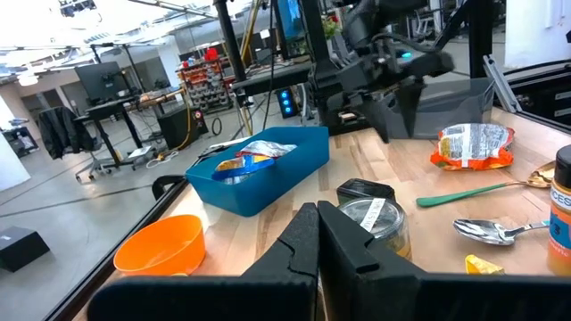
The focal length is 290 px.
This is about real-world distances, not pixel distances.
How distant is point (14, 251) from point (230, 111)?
352.3 centimetres

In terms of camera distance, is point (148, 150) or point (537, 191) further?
point (148, 150)

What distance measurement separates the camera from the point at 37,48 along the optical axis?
14.228ft

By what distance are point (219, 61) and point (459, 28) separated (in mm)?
4574

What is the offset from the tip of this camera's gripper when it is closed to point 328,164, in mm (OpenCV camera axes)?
(73, -17, 479)

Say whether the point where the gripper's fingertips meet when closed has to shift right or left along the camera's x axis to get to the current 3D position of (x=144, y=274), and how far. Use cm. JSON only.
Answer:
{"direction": "left", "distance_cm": 18.0}

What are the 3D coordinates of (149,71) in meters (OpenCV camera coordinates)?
(-2.273, -1.503, 4.712)

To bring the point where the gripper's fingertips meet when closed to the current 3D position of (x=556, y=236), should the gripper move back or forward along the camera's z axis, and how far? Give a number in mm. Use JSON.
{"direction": "forward", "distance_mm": 127}

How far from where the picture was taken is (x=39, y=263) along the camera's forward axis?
7.797 feet

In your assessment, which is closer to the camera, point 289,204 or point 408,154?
point 289,204

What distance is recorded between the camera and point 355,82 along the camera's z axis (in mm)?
397

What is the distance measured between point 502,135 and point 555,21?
3.82 metres

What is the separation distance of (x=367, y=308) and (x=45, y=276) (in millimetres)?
2936

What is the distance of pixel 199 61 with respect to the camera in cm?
472.8

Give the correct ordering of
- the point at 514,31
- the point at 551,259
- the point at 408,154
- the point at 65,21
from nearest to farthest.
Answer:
the point at 551,259 < the point at 408,154 < the point at 514,31 < the point at 65,21

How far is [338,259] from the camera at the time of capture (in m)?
0.07

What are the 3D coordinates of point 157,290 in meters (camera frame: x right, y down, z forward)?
(-0.016, 0.015, 0.035)

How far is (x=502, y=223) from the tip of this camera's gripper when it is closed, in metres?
0.32

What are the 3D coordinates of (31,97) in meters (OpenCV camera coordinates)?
(-4.179, -1.072, 4.661)

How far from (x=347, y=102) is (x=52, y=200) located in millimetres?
4676

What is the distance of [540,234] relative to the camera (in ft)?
0.96

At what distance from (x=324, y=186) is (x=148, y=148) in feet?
14.60

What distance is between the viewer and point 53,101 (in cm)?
473.8

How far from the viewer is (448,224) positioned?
34.0 cm

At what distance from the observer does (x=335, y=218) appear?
8.9 centimetres

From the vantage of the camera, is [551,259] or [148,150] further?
[148,150]

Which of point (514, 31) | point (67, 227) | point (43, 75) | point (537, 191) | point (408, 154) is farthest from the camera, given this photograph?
point (43, 75)
